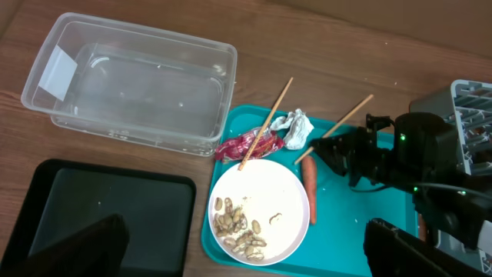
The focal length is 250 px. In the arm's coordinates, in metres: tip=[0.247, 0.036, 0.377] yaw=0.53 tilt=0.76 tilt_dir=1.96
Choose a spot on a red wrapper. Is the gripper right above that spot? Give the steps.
Red wrapper: at (231, 151)
Going straight down, the gripper lands at: (217, 218)
Error right in the image ≈ 0.022 m
Error up in the image ≈ 0.121 m
Image right, in the arm's axes = (cos(yaw), sin(yaw)) = (cos(0.53), sin(0.53)) = (0.863, 0.506)
Image up, in the arm's axes = (-sin(yaw), cos(yaw)) = (-0.506, 0.863)
Move = error right × image right + error up × image up = 0.022 × (0.863, 0.506) + 0.121 × (-0.506, 0.863) = (-0.042, 0.116) m
New position = tip + move = (0.247, 0.036) + (-0.042, 0.116) = (0.205, 0.152) m
Length of the move = √((-0.042)² + 0.116²) = 0.123 m
Lined up (within 0.02 m)? 0.123 ≥ 0.02, so no
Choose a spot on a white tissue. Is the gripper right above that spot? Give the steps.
White tissue: at (296, 121)
Going straight down, the gripper lands at: (217, 218)
Error right in the image ≈ 0.141 m
Error up in the image ≈ 0.175 m
Image right, in the arm's axes = (cos(yaw), sin(yaw)) = (cos(0.53), sin(0.53)) = (0.863, 0.506)
Image up, in the arm's axes = (-sin(yaw), cos(yaw)) = (-0.506, 0.863)
Move = error right × image right + error up × image up = 0.141 × (0.863, 0.506) + 0.175 × (-0.506, 0.863) = (0.033, 0.222) m
New position = tip + move = (0.247, 0.036) + (0.033, 0.222) = (0.280, 0.258) m
Length of the move = √(0.033² + 0.222²) = 0.224 m
Lined up (within 0.02 m)? 0.224 ≥ 0.02, so no
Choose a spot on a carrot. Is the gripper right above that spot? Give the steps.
Carrot: at (308, 168)
Going straight down, the gripper lands at: (217, 218)
Error right in the image ≈ 0.171 m
Error up in the image ≈ 0.094 m
Image right, in the arm's axes = (cos(yaw), sin(yaw)) = (cos(0.53), sin(0.53)) = (0.863, 0.506)
Image up, in the arm's axes = (-sin(yaw), cos(yaw)) = (-0.506, 0.863)
Move = error right × image right + error up × image up = 0.171 × (0.863, 0.506) + 0.094 × (-0.506, 0.863) = (0.100, 0.168) m
New position = tip + move = (0.247, 0.036) + (0.100, 0.168) = (0.347, 0.204) m
Length of the move = √(0.100² + 0.168²) = 0.196 m
Lined up (within 0.02 m)? 0.196 ≥ 0.02, so no
